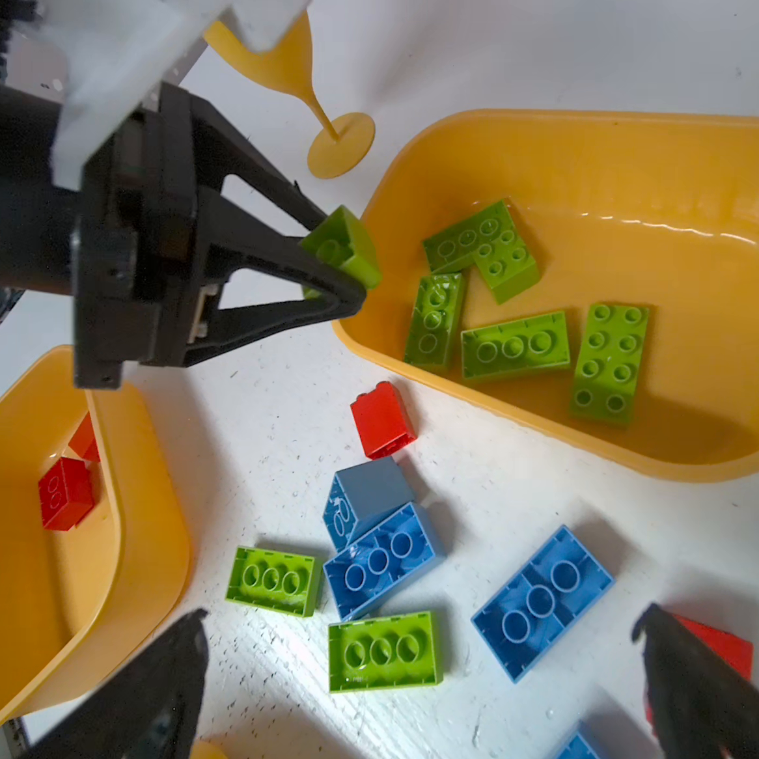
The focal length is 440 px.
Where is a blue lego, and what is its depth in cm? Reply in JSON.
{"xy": [370, 492], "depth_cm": 25.2}
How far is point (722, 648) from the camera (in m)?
0.17
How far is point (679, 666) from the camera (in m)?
0.08
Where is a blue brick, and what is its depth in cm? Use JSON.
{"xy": [560, 581], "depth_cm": 20.9}
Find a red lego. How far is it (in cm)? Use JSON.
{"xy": [378, 411], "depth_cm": 28.6}
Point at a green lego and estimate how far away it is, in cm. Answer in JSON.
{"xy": [383, 652], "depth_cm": 24.1}
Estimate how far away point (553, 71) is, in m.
0.35
